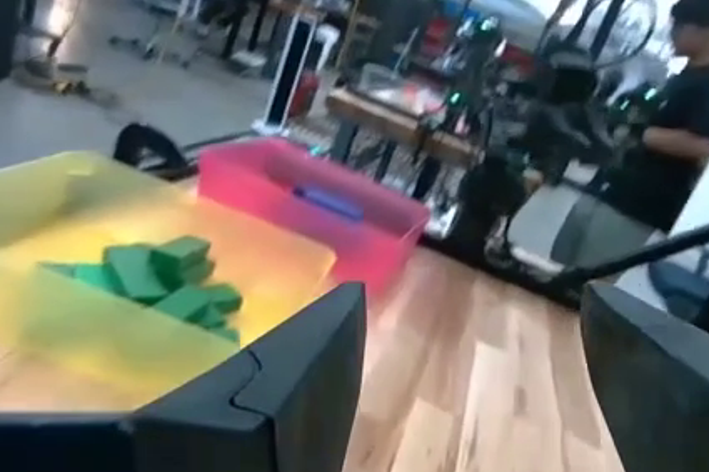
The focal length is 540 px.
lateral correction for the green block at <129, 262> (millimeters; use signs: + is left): +246
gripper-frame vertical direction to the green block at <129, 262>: down
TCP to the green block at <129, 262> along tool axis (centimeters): 28
